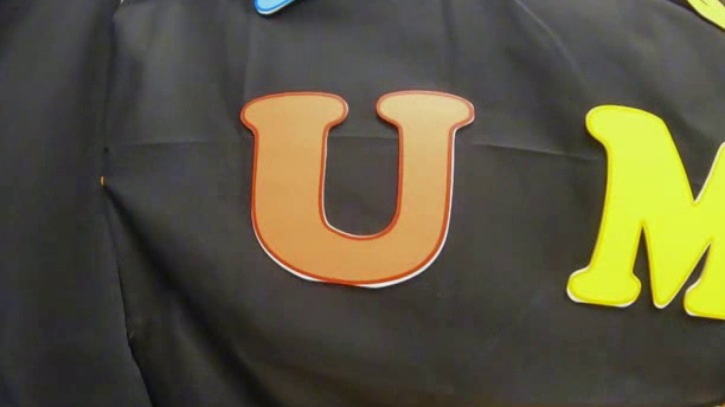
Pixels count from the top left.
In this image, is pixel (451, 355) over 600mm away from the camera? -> no
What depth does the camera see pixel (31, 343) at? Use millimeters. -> 398
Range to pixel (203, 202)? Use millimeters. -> 546
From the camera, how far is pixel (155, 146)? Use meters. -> 0.56
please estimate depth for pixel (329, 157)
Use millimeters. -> 515
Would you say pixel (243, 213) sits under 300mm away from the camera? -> no
